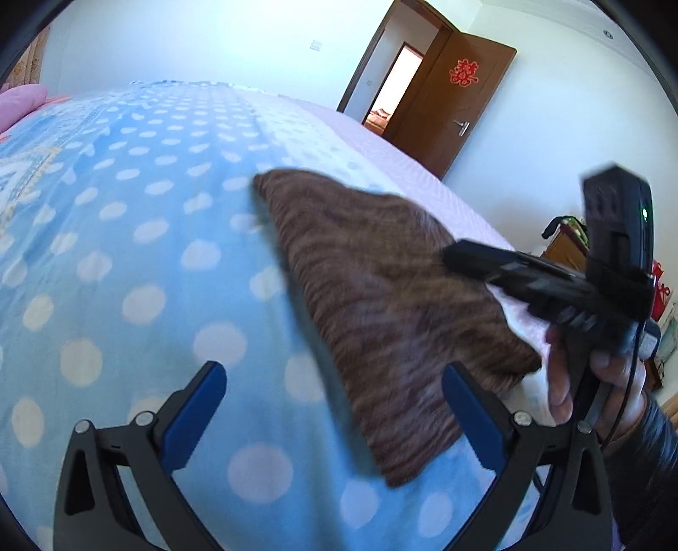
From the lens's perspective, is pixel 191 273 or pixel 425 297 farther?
pixel 425 297

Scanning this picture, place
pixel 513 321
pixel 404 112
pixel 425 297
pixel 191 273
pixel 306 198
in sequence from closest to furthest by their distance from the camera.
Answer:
pixel 191 273, pixel 425 297, pixel 306 198, pixel 513 321, pixel 404 112

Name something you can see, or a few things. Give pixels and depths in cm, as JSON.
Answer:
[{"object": "blue polka-dot blanket", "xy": [127, 254], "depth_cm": 14.3}]

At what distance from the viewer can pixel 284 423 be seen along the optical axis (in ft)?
0.38

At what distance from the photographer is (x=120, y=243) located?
0.476ft

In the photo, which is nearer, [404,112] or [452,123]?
[452,123]

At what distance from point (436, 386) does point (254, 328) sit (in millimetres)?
117

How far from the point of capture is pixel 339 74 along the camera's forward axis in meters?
1.65

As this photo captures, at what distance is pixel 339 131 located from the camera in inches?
25.69

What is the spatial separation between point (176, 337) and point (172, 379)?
0.03 metres

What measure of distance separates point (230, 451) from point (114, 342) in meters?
0.09

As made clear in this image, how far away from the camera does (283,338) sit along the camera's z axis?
150 mm

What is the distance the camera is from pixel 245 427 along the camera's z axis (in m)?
0.11

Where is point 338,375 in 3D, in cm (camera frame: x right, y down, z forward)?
(0.4, 5.0, 14.5)

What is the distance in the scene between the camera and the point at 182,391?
0.08 metres

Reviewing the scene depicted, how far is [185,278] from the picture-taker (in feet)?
0.50

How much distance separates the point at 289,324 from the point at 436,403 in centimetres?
10.3

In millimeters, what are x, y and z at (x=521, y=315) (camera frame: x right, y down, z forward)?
(282, 39, 310)
